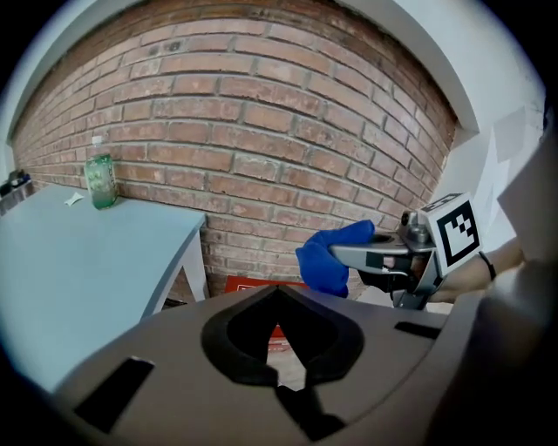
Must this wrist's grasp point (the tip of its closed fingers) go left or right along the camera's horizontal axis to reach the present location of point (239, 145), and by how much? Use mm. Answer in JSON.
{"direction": "left", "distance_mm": 100}

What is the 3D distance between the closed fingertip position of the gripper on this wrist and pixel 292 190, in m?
0.278

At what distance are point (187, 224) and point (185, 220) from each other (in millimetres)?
18

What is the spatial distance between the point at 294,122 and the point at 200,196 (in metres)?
0.306

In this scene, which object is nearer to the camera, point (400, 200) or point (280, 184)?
point (280, 184)

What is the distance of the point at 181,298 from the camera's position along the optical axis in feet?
1.979

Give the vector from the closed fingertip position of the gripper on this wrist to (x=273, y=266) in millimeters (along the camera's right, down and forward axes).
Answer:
(-29, 119, 389)

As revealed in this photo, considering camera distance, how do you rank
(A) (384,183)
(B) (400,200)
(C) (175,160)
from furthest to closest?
(B) (400,200) > (A) (384,183) > (C) (175,160)

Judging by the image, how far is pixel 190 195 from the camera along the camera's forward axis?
32.3 cm

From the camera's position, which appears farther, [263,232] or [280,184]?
[263,232]

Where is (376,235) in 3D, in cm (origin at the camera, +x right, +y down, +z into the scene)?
(15.7, 2.2, 18.4)

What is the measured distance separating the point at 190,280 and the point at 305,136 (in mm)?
569

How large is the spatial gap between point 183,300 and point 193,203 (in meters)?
0.684

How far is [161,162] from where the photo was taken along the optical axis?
0.868 feet

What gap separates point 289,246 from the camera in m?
0.453

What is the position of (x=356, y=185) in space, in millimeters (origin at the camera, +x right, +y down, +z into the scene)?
(235, -110, 360)

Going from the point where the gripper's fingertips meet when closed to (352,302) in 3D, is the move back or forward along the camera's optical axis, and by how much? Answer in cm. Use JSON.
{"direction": "back", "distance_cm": 4.0}

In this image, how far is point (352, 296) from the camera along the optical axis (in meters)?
0.766

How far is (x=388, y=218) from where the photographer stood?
1.447 ft

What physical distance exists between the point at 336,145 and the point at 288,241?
323 millimetres

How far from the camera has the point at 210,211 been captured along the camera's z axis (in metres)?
0.357

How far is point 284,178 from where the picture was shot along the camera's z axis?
0.330m

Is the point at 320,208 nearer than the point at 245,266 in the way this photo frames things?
Yes

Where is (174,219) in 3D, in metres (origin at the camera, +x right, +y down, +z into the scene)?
(-0.269, -0.008, 0.290)

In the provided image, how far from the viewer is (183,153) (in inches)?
10.46

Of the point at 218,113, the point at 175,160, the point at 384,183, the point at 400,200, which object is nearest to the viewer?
the point at 218,113

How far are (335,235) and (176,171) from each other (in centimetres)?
39.7
